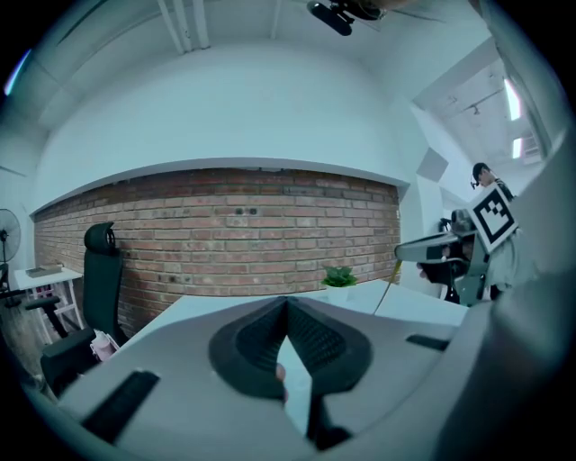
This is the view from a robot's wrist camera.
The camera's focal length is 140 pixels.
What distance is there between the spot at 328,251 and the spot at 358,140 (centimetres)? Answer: 69.3 centimeters
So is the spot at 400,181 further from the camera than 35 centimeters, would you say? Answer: yes
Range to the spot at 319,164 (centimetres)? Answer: 63.2 centimeters
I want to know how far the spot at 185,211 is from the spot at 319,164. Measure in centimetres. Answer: 73.4 centimeters
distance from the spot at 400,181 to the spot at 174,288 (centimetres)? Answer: 154.3 centimeters
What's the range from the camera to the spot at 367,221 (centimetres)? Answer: 81.3 centimeters
